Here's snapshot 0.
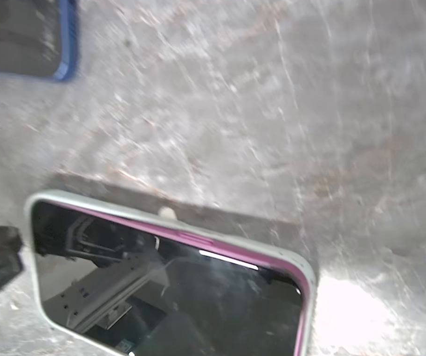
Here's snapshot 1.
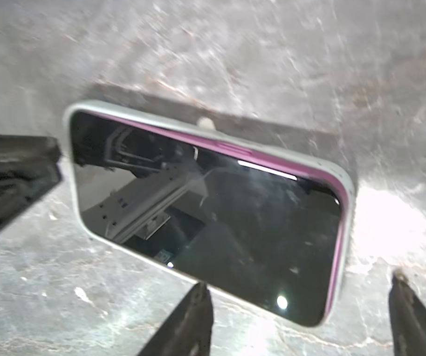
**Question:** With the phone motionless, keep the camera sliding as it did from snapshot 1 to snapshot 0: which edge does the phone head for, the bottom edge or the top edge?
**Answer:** the bottom edge

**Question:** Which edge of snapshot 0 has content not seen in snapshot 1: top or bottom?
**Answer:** top

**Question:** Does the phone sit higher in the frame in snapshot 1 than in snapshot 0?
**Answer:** yes

